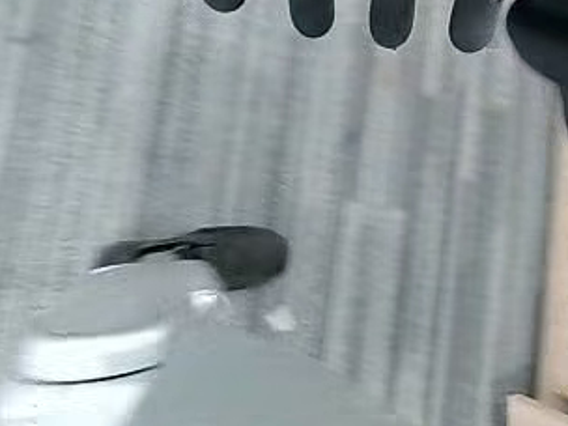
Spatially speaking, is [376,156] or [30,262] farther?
[376,156]

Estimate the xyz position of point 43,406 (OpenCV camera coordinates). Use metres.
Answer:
(-0.102, 0.083, 0.274)

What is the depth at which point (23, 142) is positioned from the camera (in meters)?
0.58

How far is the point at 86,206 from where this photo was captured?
0.59 meters

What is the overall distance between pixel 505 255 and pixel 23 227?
0.53 metres

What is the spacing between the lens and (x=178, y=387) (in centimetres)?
18.3

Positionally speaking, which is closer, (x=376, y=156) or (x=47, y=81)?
(x=47, y=81)

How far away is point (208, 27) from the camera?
2.036ft

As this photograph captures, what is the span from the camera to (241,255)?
0.60m

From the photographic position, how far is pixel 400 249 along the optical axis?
2.185ft

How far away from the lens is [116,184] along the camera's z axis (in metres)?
0.60

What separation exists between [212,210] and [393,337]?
248mm

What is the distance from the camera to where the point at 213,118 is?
2.035 ft

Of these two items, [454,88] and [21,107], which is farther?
[454,88]

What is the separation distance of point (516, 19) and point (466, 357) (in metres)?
0.67

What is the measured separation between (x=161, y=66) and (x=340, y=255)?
0.902 ft

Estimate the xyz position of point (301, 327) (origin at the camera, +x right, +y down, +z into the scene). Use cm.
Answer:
(2.1, 12.2, 63.7)

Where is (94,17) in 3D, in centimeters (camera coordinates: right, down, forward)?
(-18.5, -19.4, 59.7)

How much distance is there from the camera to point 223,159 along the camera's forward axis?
0.62 metres

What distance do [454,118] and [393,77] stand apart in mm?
92

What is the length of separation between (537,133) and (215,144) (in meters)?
0.40
